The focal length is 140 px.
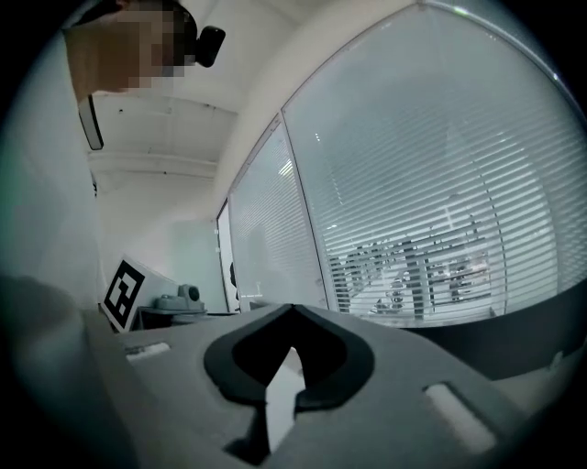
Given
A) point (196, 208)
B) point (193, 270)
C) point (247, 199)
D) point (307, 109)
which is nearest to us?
point (307, 109)

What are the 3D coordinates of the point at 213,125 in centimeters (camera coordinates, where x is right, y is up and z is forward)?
(-119.5, 158.5, 153.7)

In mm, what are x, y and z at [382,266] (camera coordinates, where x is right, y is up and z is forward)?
(275, -101, 393)

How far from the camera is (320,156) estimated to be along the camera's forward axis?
0.558 meters

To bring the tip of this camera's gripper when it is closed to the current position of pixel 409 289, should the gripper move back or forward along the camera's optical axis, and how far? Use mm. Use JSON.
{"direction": "forward", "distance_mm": 218}

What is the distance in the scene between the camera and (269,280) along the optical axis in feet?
2.933

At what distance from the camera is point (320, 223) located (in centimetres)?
57.9

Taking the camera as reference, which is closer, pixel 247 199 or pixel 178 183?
pixel 247 199

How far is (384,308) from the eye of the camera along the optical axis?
0.376 meters

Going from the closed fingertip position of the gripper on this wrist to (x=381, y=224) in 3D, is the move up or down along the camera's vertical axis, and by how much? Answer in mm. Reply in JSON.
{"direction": "up", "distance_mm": 83}

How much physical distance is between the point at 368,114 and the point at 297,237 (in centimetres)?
60.8

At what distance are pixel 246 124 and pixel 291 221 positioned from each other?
129.7 cm

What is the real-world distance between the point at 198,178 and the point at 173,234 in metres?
1.115

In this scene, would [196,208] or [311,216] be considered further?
[196,208]

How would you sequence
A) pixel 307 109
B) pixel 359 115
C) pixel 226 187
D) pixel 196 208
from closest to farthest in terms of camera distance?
pixel 359 115 < pixel 307 109 < pixel 226 187 < pixel 196 208

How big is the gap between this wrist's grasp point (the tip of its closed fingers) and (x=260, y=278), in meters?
0.964

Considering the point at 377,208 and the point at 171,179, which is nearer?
the point at 377,208

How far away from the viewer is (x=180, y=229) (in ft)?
6.127

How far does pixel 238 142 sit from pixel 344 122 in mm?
1321

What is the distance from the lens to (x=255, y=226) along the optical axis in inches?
40.28

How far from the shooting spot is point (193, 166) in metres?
2.018

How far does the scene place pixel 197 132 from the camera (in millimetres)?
1533

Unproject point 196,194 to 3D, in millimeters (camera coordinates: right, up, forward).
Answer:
(-1748, 708, 2110)

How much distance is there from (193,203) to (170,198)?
17.25 inches

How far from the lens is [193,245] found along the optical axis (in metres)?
1.922

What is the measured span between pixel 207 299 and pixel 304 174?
7.456 feet

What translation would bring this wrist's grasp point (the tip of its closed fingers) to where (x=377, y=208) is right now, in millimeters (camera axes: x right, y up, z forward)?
(268, 136, 294)
